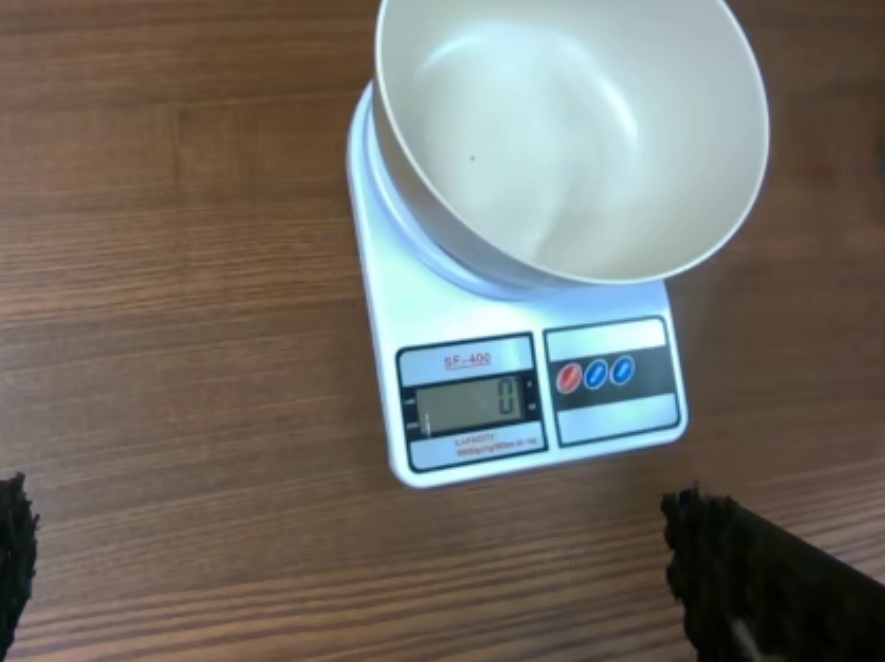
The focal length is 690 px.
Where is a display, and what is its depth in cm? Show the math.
Pixel: (466, 405)
Edge pixels: (420, 412), (518, 395)
Apparent span = √((518 − 420)² + (412 − 395)²) = 99 px
True span ≈ 4.7 cm
Distance = focal length × true span ÷ apparent span = 690 × 4.7 ÷ 99 = 32.8 cm
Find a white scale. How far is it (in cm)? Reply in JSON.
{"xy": [528, 377], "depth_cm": 31.9}
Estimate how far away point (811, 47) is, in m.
0.440
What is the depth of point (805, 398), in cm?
37.4
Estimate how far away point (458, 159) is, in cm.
31.7
